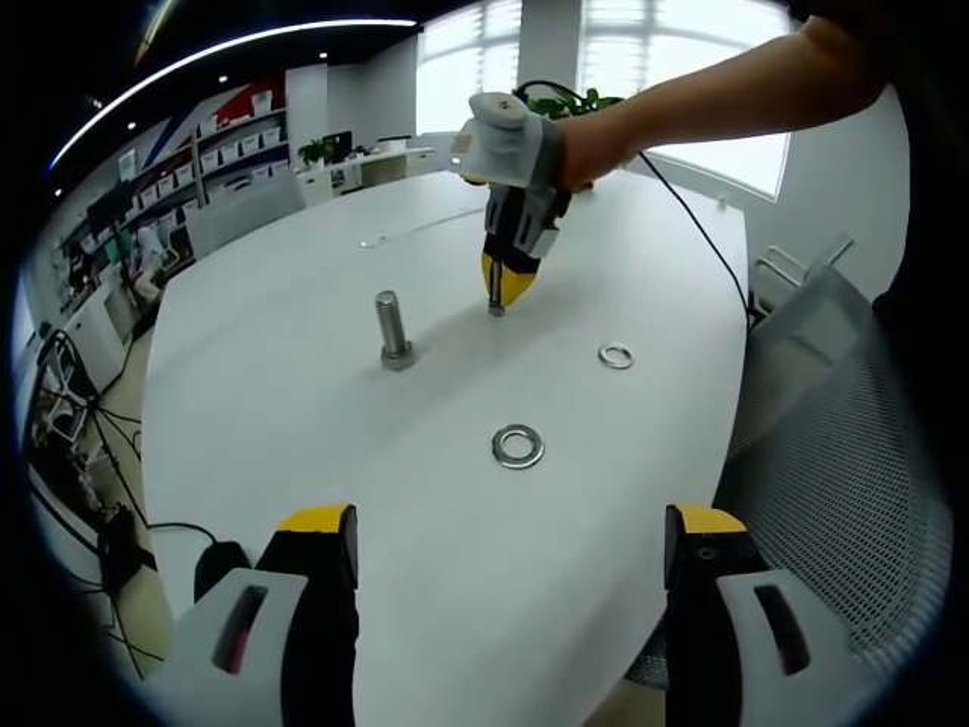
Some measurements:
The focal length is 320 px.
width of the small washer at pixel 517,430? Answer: About 3.6 cm
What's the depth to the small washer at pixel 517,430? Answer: About 23.1 cm
